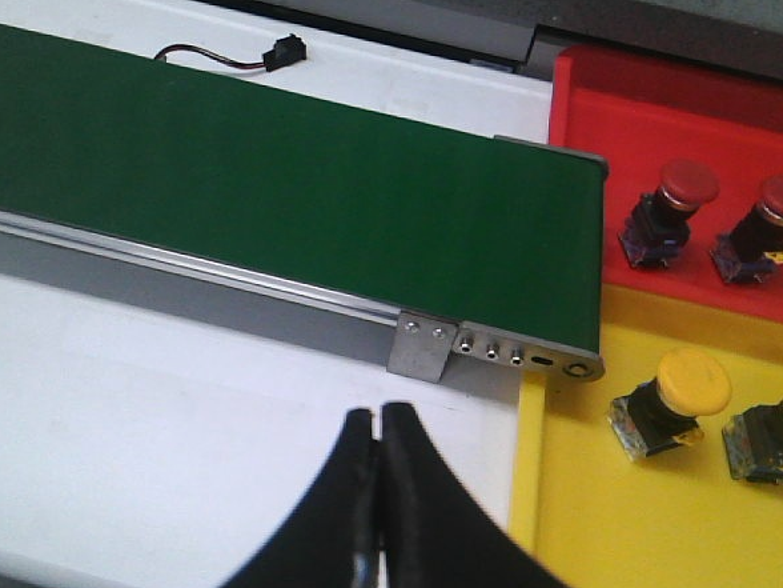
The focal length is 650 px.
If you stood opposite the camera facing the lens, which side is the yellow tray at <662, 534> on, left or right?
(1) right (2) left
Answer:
2
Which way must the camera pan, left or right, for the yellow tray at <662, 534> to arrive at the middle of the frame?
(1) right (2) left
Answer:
1
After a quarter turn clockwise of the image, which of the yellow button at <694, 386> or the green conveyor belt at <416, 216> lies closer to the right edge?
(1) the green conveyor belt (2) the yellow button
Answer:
1
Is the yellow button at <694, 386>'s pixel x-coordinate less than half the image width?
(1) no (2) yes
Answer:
1
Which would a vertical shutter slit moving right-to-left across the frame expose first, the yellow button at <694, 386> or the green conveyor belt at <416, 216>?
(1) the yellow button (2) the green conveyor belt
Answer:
1
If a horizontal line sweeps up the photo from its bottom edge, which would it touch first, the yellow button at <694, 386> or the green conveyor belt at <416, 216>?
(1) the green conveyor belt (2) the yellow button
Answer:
2
